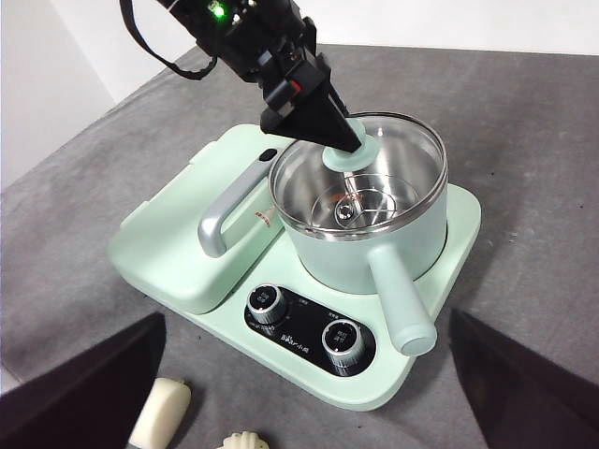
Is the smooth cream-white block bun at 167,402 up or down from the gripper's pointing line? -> Shift down.
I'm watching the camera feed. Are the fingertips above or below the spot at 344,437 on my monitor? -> The fingertips appear above the spot at 344,437 in the camera image.
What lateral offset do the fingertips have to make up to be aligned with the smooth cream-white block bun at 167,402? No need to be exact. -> That's 0.13 meters to the left.
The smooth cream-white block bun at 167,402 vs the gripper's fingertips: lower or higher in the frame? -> The smooth cream-white block bun at 167,402 is lower in the frame.
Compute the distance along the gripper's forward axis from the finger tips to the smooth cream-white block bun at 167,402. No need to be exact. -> Around 0.20 meters to go.
